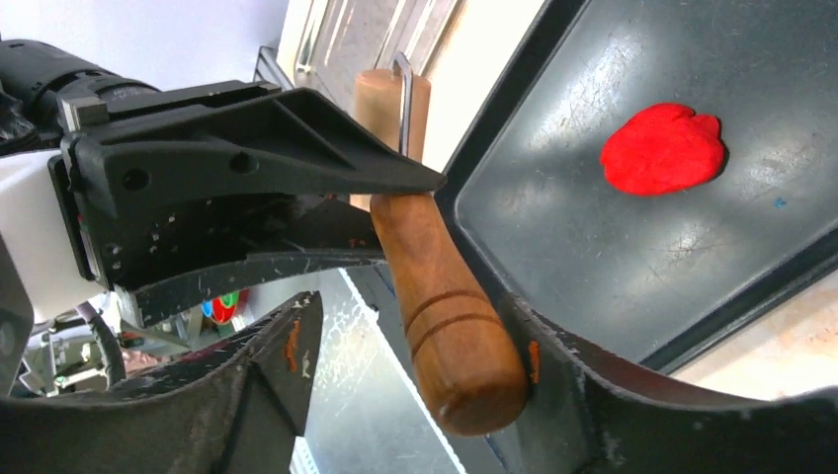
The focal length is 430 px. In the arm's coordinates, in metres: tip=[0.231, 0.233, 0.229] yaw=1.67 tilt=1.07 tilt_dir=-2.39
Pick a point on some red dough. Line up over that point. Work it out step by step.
Red dough: pixel (661, 157)
Going straight down, the gripper lands at: (645, 250)
Error right in the image ≈ 0.011 m
Error up in the image ≈ 0.062 m
Image right, in the arm's axes = (cos(yaw), sin(yaw)) = (cos(1.67), sin(1.67)) = (-0.099, 0.995)
Image up, in the arm's axes = (-sin(yaw), cos(yaw)) = (-0.995, -0.099)
Move = error right · image right + error up · image up = 0.011 · (-0.099, 0.995) + 0.062 · (-0.995, -0.099) = (-0.063, 0.005) m
New position = tip + move = (0.231, 0.233) + (-0.063, 0.005) = (0.168, 0.238) m
Length of the move = √((-0.063)² + 0.005²) = 0.063 m
Lined up before moving (within 0.02 m)? 0.063 ≥ 0.02, so no
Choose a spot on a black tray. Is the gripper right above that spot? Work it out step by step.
Black tray: pixel (650, 272)
Going straight down, the gripper lands at: (645, 250)
Error right in the image ≈ 0.003 m
Error up in the image ≈ -0.015 m
Image right, in the arm's axes = (cos(yaw), sin(yaw)) = (cos(1.67), sin(1.67)) = (-0.099, 0.995)
Image up, in the arm's axes = (-sin(yaw), cos(yaw)) = (-0.995, -0.099)
Move = error right · image right + error up · image up = 0.003 · (-0.099, 0.995) + (-0.015) · (-0.995, -0.099) = (0.015, 0.004) m
New position = tip + move = (0.231, 0.233) + (0.015, 0.004) = (0.246, 0.237) m
Length of the move = √(0.015² + 0.004²) = 0.016 m
Lined up (within 0.02 m)? 0.016 < 0.02, so yes
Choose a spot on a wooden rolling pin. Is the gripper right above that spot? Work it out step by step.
Wooden rolling pin: pixel (463, 355)
Going straight down, the gripper lands at: (645, 250)
Error right in the image ≈ 0.041 m, ignoring height (the point only appears left of the landing spot because of the viewpoint)
Error up in the image ≈ -0.004 m
Image right, in the arm's axes = (cos(yaw), sin(yaw)) = (cos(1.67), sin(1.67)) = (-0.099, 0.995)
Image up, in the arm's axes = (-sin(yaw), cos(yaw)) = (-0.995, -0.099)
Move = error right · image right + error up · image up = 0.041 · (-0.099, 0.995) + (-0.004) · (-0.995, -0.099) = (0.000, 0.041) m
New position = tip + move = (0.231, 0.233) + (0.000, 0.041) = (0.231, 0.274) m
Length of the move = √(0.000² + 0.041²) = 0.041 m
Lined up (within 0.02 m)? 0.041 ≥ 0.02, so no
